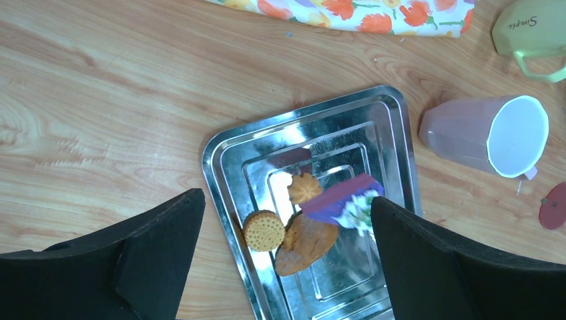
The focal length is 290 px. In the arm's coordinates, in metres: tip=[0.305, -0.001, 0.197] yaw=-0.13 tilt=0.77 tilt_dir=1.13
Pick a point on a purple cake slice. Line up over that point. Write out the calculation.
Purple cake slice: pixel (338, 208)
Spot straight below the gripper: (241, 155)
Error right in the image ≈ 0.067 m
Error up in the image ≈ -0.032 m
Image right, in the arm's axes = (cos(yaw), sin(yaw)) = (cos(-0.13), sin(-0.13)) = (0.992, -0.130)
Image up, in the arm's axes = (-sin(yaw), cos(yaw)) = (0.130, 0.992)
Move = error right × image right + error up × image up = 0.067 × (0.992, -0.130) + (-0.032) × (0.130, 0.992) = (0.062, -0.040) m
Goal = tip + move = (0.305, -0.001) + (0.062, -0.040) = (0.367, -0.041) m
Distance to move = √(0.062² + (-0.040)²) = 0.074 m
Already lined up (within 0.02 m)? 0.074 ≥ 0.02, so no
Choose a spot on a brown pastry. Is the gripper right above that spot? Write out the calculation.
Brown pastry: pixel (311, 236)
Spot straight below the gripper: (241, 155)
Error right in the image ≈ 0.079 m
Error up in the image ≈ -0.096 m
Image right, in the arm's axes = (cos(yaw), sin(yaw)) = (cos(-0.13), sin(-0.13)) = (0.992, -0.130)
Image up, in the arm's axes = (-sin(yaw), cos(yaw)) = (0.130, 0.992)
Move = error right × image right + error up × image up = 0.079 × (0.992, -0.130) + (-0.096) × (0.130, 0.992) = (0.066, -0.106) m
Goal = tip + move = (0.305, -0.001) + (0.066, -0.106) = (0.371, -0.107) m
Distance to move = √(0.066² + (-0.106)²) = 0.125 m
Lined up (within 0.02 m)? 0.125 ≥ 0.02, so no
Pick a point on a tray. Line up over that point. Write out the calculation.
Tray: pixel (340, 138)
Spot straight below the gripper: (241, 155)
Error right in the image ≈ 0.120 m
Error up in the image ≈ 0.020 m
Image right, in the arm's axes = (cos(yaw), sin(yaw)) = (cos(-0.13), sin(-0.13)) = (0.992, -0.130)
Image up, in the arm's axes = (-sin(yaw), cos(yaw)) = (0.130, 0.992)
Move = error right × image right + error up × image up = 0.120 × (0.992, -0.130) + 0.020 × (0.130, 0.992) = (0.122, 0.004) m
Goal = tip + move = (0.305, -0.001) + (0.122, 0.004) = (0.427, 0.003) m
Distance to move = √(0.122² + 0.004²) = 0.122 m
Already lined up (within 0.02 m)? 0.122 ≥ 0.02, so no
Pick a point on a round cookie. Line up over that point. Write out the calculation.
Round cookie: pixel (264, 228)
Spot straight below the gripper: (241, 155)
Error right in the image ≈ 0.025 m
Error up in the image ≈ -0.084 m
Image right, in the arm's axes = (cos(yaw), sin(yaw)) = (cos(-0.13), sin(-0.13)) = (0.992, -0.130)
Image up, in the arm's axes = (-sin(yaw), cos(yaw)) = (0.130, 0.992)
Move = error right × image right + error up × image up = 0.025 × (0.992, -0.130) + (-0.084) × (0.130, 0.992) = (0.014, -0.087) m
Goal = tip + move = (0.305, -0.001) + (0.014, -0.087) = (0.319, -0.088) m
Distance to move = √(0.014² + (-0.087)²) = 0.088 m
Already lined up (within 0.02 m)? 0.088 ≥ 0.02, so no
